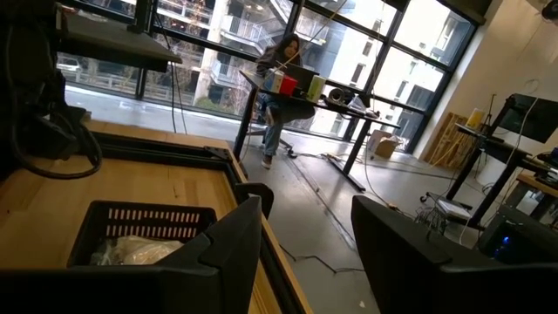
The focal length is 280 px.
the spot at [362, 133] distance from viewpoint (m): 3.12
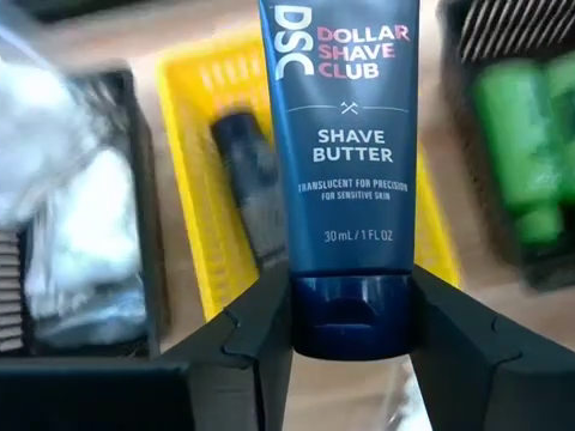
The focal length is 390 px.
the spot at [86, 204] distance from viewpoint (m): 0.20
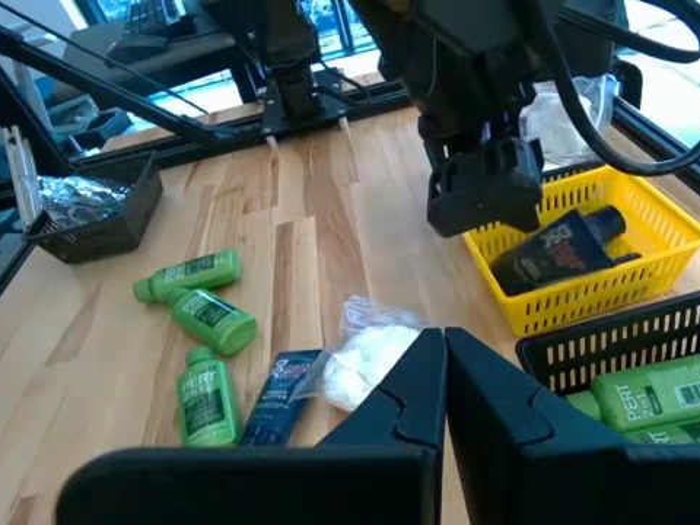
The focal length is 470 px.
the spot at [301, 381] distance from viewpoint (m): 0.34
